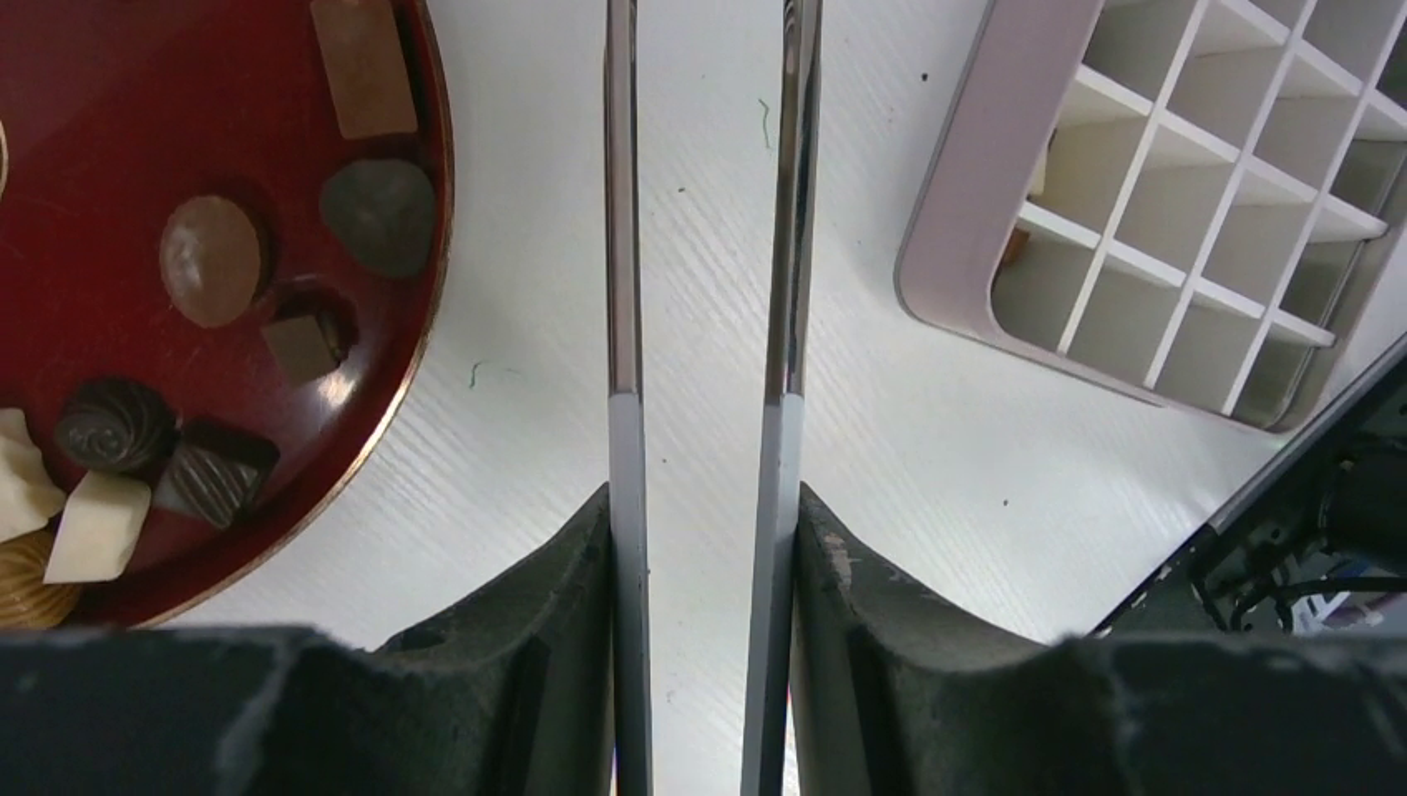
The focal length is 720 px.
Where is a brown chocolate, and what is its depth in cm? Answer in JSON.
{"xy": [213, 249], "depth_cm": 19.9}
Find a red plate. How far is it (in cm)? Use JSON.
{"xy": [163, 92], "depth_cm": 20.1}
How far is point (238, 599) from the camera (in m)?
0.244
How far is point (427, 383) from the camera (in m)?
0.245
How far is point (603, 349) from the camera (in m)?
0.259
